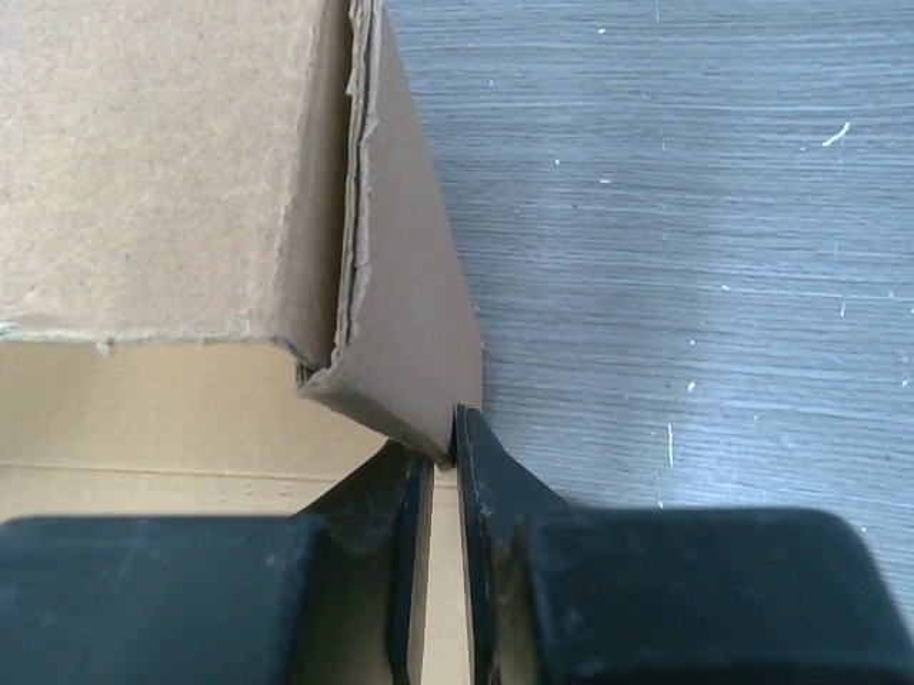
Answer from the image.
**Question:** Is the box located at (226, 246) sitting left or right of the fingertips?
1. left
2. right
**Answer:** 1. left

